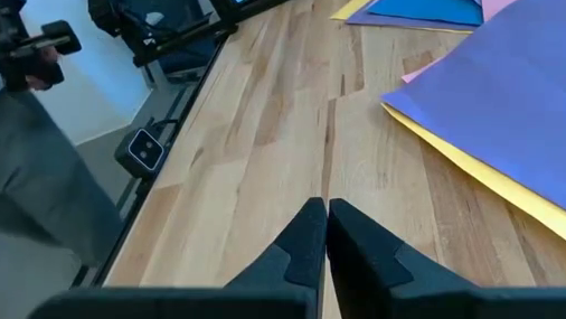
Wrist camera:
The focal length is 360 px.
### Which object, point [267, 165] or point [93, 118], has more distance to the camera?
Point [93, 118], I'd say.

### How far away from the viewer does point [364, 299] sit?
Approximately 0.071 m.

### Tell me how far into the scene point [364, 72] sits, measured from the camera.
It's roughly 0.414 m from the lens.

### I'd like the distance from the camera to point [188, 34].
Around 0.814 m.

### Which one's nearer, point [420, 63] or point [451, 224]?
Point [451, 224] is closer to the camera.

